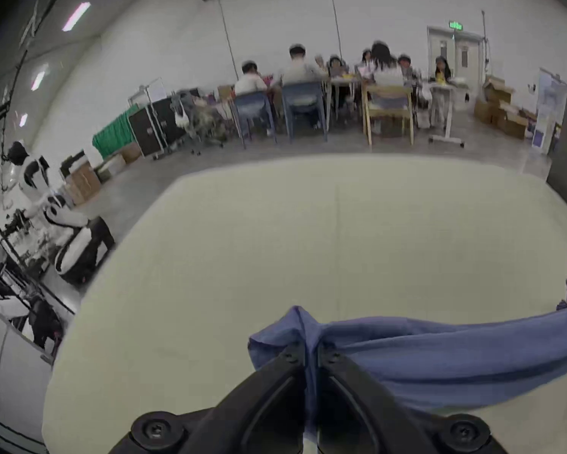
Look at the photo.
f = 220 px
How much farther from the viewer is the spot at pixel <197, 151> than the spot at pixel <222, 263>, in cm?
319
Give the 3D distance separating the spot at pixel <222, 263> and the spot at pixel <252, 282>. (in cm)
11
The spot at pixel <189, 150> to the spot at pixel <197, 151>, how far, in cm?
47
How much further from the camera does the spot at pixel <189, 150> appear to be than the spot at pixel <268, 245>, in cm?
349
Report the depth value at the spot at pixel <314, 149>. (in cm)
244
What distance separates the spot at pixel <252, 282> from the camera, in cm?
46
